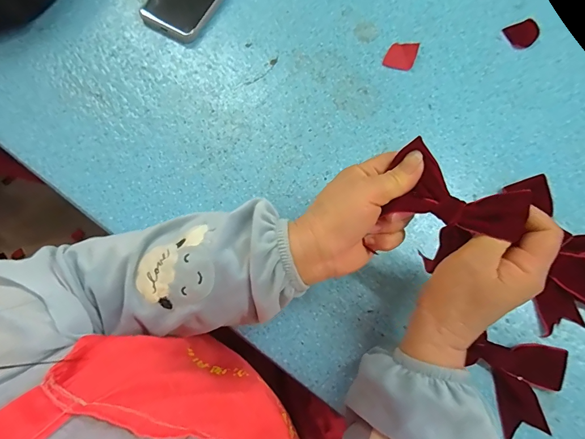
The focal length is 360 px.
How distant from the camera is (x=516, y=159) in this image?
394 millimetres

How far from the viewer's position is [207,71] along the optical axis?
426mm

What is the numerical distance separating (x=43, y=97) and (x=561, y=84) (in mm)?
600

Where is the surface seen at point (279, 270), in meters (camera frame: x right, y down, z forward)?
(-0.010, 0.038, 0.270)

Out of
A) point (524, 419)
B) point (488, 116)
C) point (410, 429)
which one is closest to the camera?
point (410, 429)

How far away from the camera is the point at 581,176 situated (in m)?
0.390

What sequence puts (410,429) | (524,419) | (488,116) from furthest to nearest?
(488,116), (524,419), (410,429)

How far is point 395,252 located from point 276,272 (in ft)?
0.518

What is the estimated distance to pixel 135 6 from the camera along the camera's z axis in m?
0.445

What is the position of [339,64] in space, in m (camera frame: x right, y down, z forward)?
(0.055, -0.184, 0.426)

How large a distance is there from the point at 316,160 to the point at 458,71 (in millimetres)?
202

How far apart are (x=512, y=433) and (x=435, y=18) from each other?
1.495 feet

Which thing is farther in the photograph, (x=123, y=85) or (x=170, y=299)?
(x=123, y=85)

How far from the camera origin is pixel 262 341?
13.84 inches

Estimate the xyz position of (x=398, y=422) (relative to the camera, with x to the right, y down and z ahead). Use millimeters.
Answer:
(76, 146, 259)

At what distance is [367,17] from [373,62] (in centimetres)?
6.2

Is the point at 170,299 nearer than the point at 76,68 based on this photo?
Yes

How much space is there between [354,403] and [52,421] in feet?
0.724

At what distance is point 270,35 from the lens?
0.433 metres

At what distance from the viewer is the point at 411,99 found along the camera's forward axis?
1.356 feet

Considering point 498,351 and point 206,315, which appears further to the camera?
point 498,351

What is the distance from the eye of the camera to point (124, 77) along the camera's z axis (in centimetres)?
42.6

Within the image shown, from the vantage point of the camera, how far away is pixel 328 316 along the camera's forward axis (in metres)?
0.357
